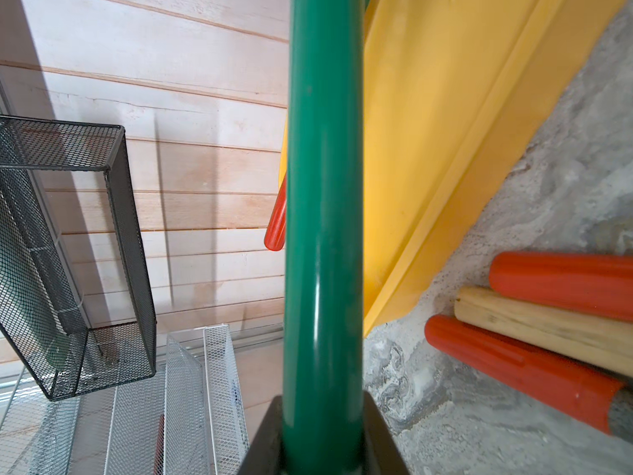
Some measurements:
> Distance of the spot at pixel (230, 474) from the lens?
42.2 cm.
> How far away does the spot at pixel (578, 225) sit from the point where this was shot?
14.8 cm.
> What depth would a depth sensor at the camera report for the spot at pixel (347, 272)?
6.3 cm.
